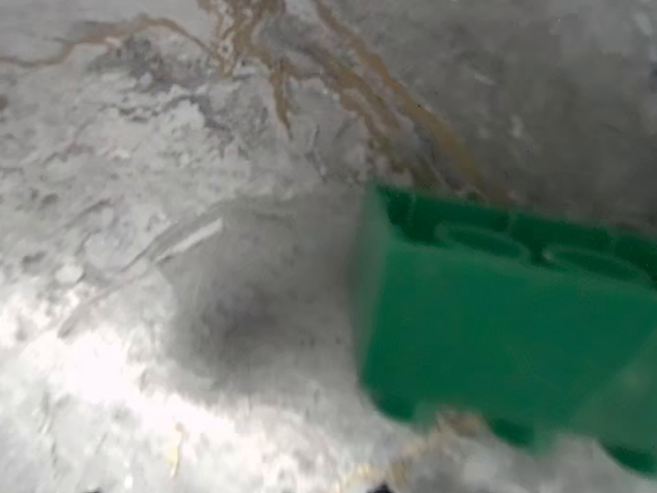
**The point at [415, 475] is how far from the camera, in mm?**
124 millimetres

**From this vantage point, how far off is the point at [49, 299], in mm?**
110 millimetres

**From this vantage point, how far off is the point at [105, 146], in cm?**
10.3 centimetres

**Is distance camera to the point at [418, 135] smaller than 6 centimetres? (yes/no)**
No

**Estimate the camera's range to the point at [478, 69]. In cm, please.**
10.3 centimetres

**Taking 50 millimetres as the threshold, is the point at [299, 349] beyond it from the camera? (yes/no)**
Yes

